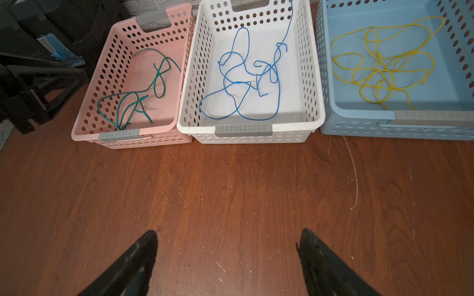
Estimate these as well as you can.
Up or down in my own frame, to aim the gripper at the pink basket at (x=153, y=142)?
Down.
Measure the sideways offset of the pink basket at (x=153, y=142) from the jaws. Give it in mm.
Left by 150 mm.
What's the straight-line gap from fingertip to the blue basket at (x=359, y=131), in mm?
249 mm.
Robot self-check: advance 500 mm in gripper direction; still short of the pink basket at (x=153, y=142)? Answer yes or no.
No.
